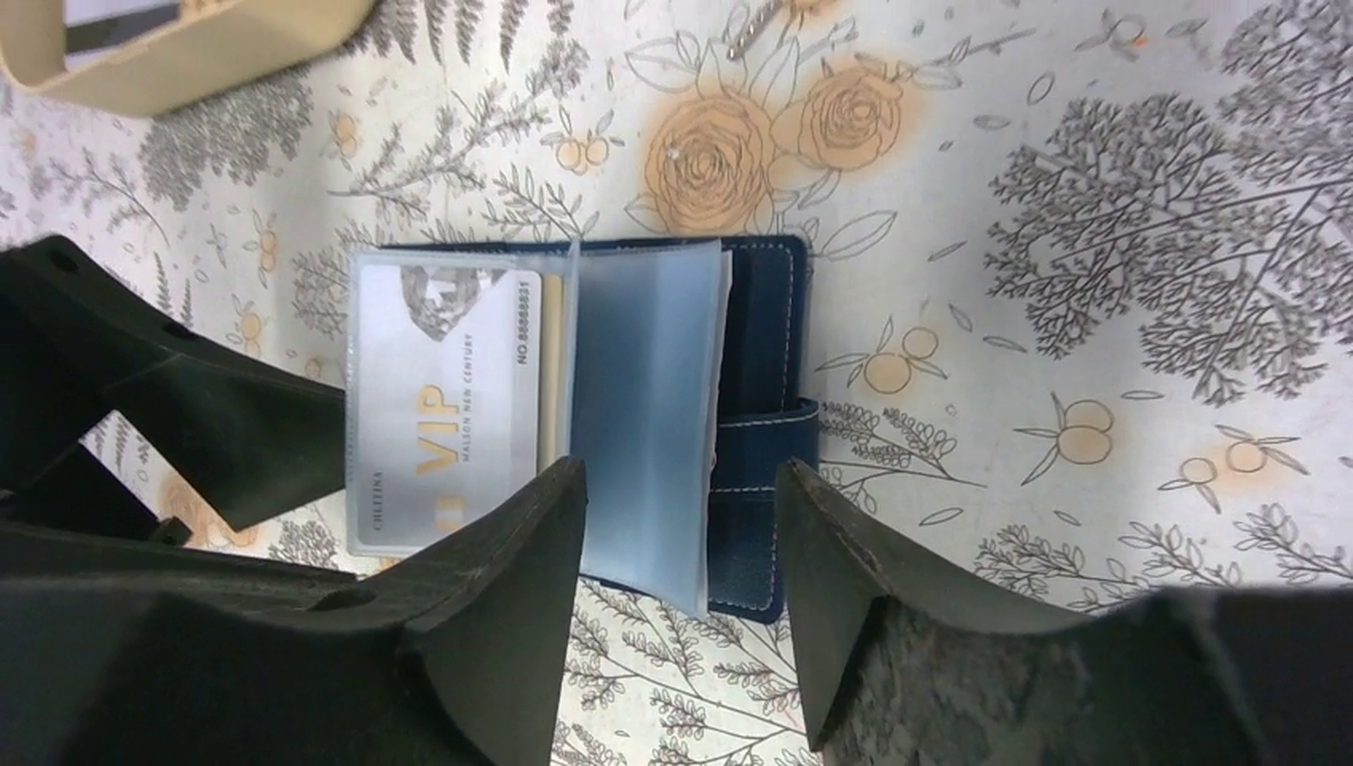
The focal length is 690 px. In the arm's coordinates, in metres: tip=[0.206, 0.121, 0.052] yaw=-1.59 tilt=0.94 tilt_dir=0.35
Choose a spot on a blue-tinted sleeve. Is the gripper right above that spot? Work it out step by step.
Blue-tinted sleeve: at (646, 407)
Going straight down, the gripper lands at: (743, 456)
Error right in the image ~ -0.025 m
Error up in the image ~ 0.013 m
Image right, in the arm's axes = (cos(yaw), sin(yaw)) = (cos(-1.59), sin(-1.59)) = (-0.019, -1.000)
Image up, in the arm's axes = (-sin(yaw), cos(yaw)) = (1.000, -0.019)
Move = error right * image right + error up * image up = -0.025 * (-0.019, -1.000) + 0.013 * (1.000, -0.019) = (0.013, 0.025) m
New position = tip + move = (0.206, 0.121) + (0.013, 0.025) = (0.219, 0.146) m
Length of the move = sqrt(0.013**2 + 0.025**2) = 0.028 m
Lined up (within 0.02 m)? 0.028 >= 0.02, so no
